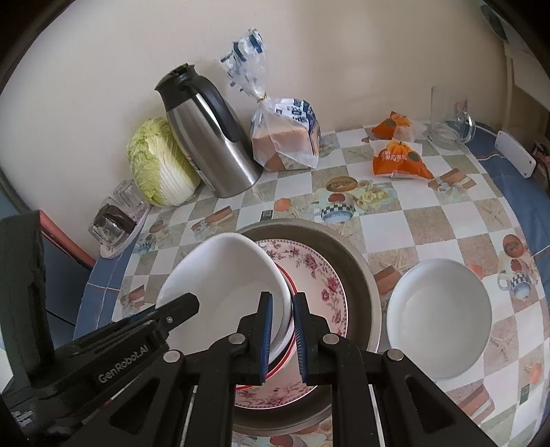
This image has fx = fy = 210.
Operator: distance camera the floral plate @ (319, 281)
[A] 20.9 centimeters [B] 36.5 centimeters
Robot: A
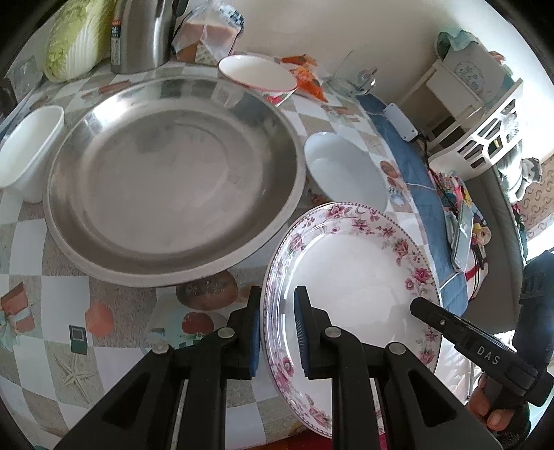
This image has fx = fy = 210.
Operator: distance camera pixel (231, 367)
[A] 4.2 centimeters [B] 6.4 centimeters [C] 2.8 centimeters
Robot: B
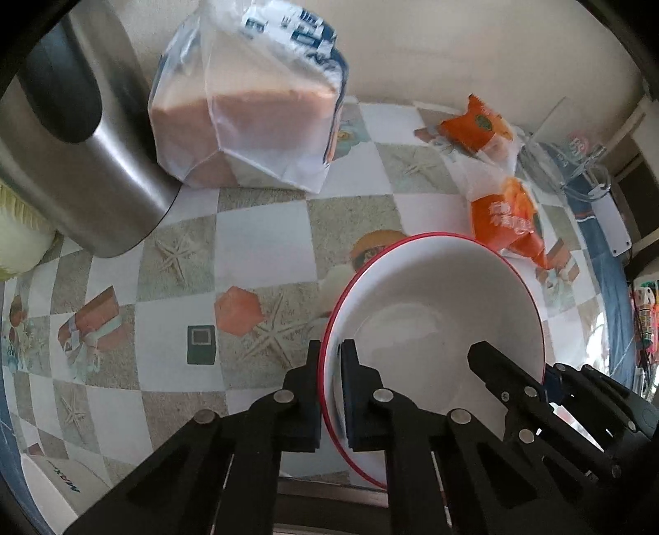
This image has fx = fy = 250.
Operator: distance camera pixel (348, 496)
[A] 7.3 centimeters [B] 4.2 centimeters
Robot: A
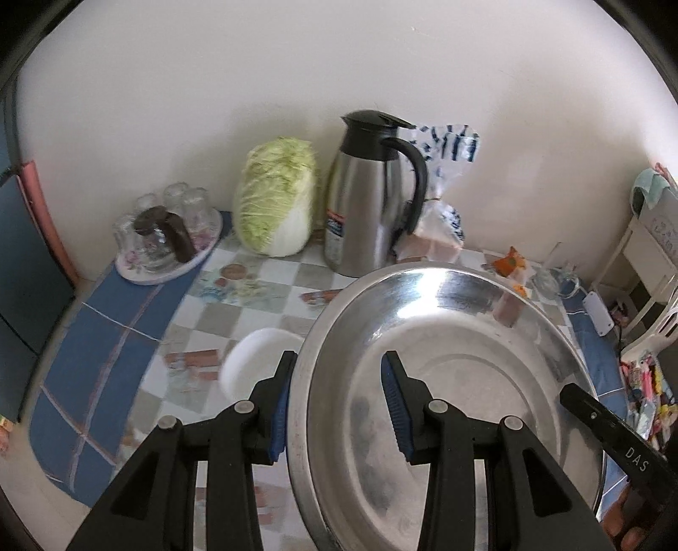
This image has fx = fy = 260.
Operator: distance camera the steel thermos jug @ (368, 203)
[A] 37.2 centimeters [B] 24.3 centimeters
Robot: A
